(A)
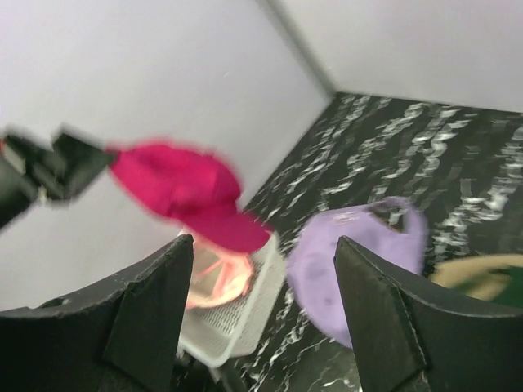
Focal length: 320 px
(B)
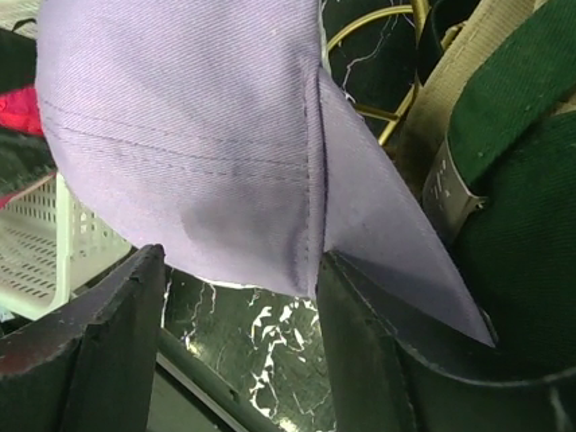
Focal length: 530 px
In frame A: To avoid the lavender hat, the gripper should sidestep left.
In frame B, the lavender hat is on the left.
